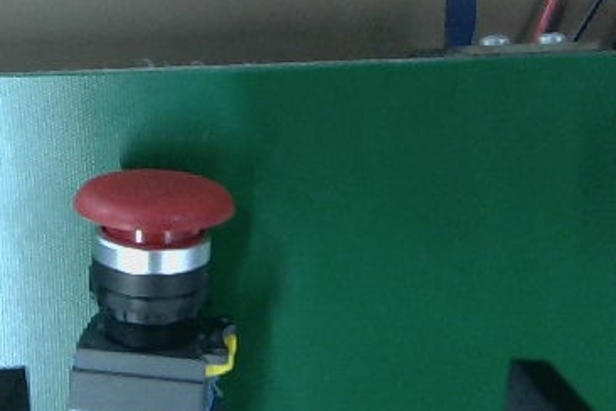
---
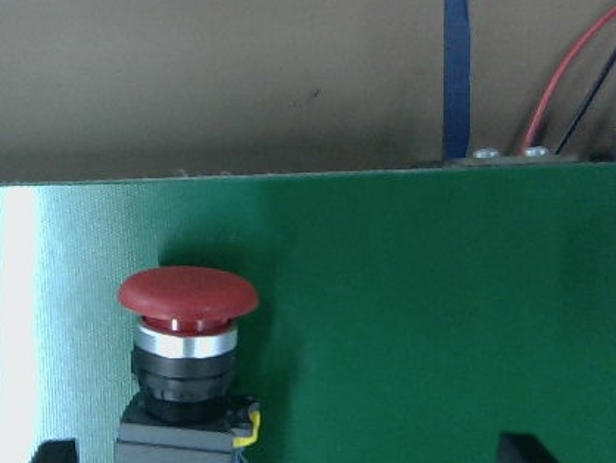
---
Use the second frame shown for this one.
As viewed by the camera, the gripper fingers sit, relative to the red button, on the right.
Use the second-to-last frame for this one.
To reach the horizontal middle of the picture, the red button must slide right.
